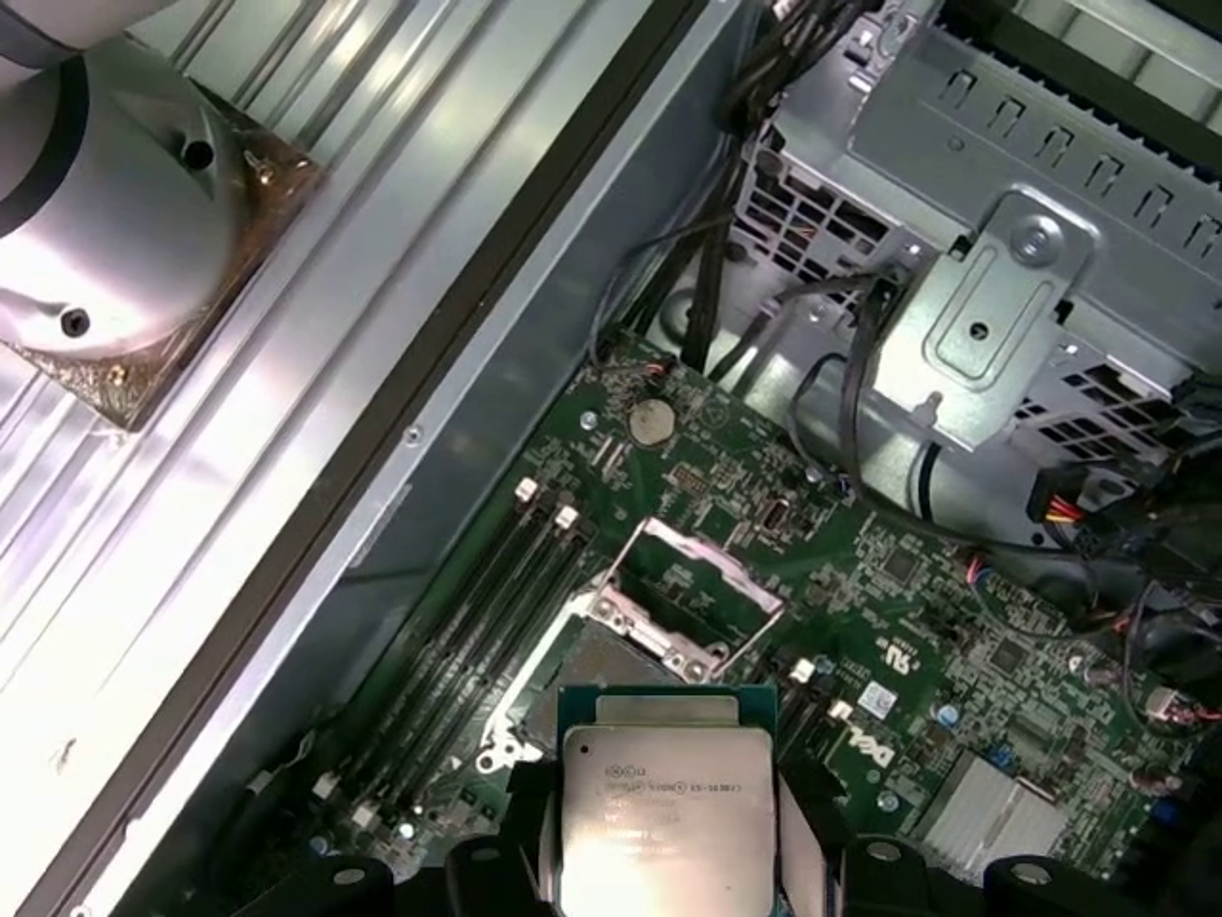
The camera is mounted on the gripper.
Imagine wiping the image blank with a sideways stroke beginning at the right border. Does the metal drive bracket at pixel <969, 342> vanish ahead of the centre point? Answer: Yes
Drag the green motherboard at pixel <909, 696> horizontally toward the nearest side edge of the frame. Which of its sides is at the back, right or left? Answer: Left
